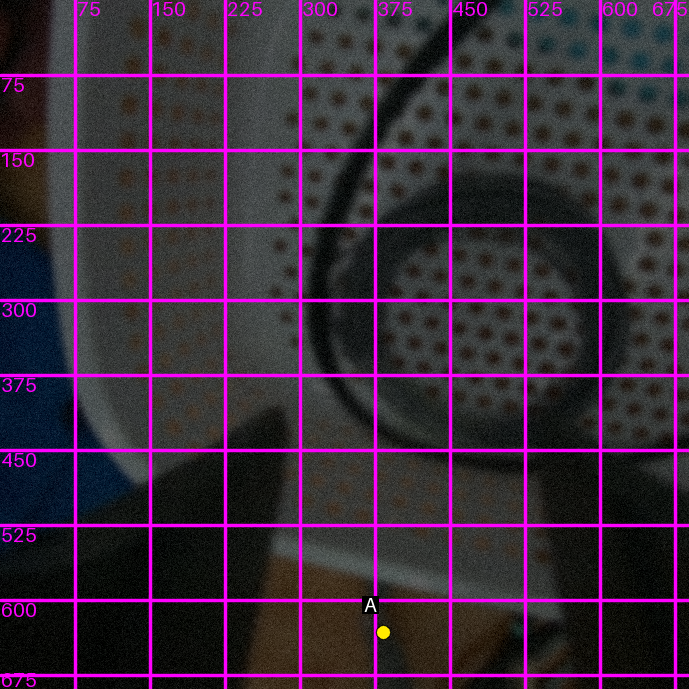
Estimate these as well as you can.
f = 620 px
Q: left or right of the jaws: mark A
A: left
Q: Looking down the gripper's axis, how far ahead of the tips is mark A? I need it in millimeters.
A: 6
